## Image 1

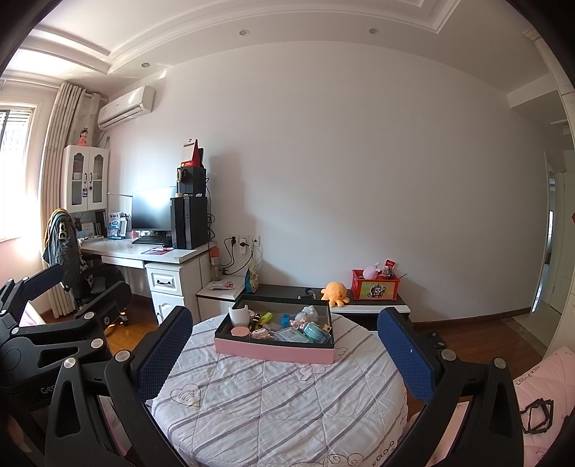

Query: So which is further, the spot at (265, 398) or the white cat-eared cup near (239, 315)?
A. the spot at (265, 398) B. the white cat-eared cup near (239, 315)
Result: B
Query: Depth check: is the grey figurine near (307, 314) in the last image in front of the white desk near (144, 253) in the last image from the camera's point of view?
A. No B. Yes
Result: B
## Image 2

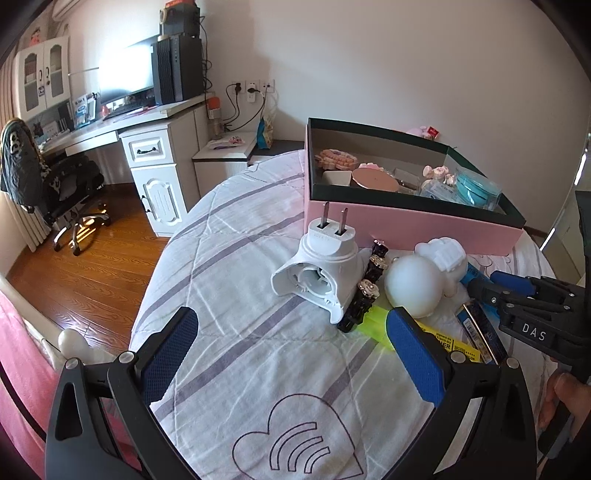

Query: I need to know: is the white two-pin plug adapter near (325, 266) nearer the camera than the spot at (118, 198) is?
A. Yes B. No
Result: A
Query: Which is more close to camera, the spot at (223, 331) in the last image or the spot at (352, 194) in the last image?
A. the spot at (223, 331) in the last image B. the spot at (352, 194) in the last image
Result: A
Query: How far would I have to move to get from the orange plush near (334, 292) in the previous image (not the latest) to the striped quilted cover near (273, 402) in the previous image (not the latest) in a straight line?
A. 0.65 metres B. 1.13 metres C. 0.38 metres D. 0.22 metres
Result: B
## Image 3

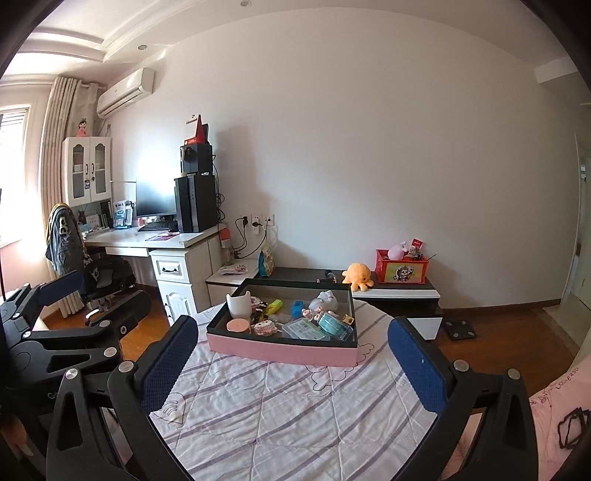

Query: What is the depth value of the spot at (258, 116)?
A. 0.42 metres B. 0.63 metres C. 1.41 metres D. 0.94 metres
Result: C
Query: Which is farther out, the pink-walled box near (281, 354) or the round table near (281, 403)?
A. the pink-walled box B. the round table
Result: A
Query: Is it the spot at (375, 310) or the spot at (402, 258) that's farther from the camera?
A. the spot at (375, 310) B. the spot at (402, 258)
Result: B
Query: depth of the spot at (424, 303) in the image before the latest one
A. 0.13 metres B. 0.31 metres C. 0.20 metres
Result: A
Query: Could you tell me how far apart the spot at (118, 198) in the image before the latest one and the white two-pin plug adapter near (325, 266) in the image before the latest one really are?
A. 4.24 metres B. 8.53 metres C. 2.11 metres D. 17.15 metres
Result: C
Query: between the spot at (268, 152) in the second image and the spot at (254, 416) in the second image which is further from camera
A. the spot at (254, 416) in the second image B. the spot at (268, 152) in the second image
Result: B
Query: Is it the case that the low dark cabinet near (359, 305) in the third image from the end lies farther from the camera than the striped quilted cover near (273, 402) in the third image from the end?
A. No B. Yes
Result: B
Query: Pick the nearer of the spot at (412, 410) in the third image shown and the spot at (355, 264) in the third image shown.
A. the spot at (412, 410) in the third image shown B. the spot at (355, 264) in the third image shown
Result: A
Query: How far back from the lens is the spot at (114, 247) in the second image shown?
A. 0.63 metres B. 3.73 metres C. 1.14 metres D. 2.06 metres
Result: C
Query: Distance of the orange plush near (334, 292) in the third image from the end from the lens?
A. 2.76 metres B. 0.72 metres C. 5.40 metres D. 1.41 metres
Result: D
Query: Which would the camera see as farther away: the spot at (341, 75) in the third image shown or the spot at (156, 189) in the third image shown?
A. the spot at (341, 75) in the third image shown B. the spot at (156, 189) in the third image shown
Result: B
